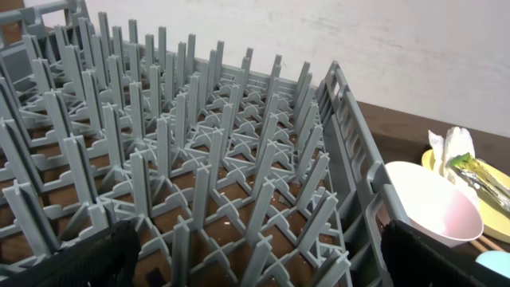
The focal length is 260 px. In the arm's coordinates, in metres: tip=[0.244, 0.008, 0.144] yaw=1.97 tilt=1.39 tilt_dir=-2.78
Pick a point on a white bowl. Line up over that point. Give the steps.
White bowl: at (434, 202)
Where the gripper would land: below the picture
Error right in the picture ≈ 0.268 m
Error up in the picture ≈ 0.169 m
Picture right, in the arm's axes = (cos(yaw), sin(yaw)) = (cos(1.97), sin(1.97)) = (-0.389, 0.921)
Picture up, in the arm's axes = (-sin(yaw), cos(yaw)) = (-0.921, -0.389)
Move = error right × picture right + error up × picture up = 0.268 × (-0.389, 0.921) + 0.169 × (-0.921, -0.389) = (-0.260, 0.181) m
Target = tip + move = (0.244, 0.008) + (-0.260, 0.181) = (-0.016, 0.189) m
Distance to move = √((-0.260)² + 0.181²) = 0.317 m
Lined up already (within 0.02 m)? 0.317 ≥ 0.02, so no
